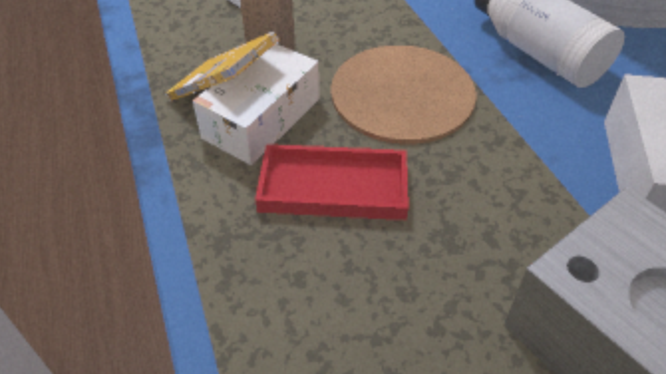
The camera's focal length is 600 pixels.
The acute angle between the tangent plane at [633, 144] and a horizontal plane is 89 degrees.
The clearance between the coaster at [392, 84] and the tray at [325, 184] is 16 mm.
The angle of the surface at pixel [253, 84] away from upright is 90 degrees.
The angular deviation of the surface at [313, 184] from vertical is 90 degrees.
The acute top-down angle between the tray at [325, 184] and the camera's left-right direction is 4 degrees.
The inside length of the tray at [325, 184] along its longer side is 77 mm.
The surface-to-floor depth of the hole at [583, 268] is 11 mm.
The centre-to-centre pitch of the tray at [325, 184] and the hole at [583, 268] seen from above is 134 mm.
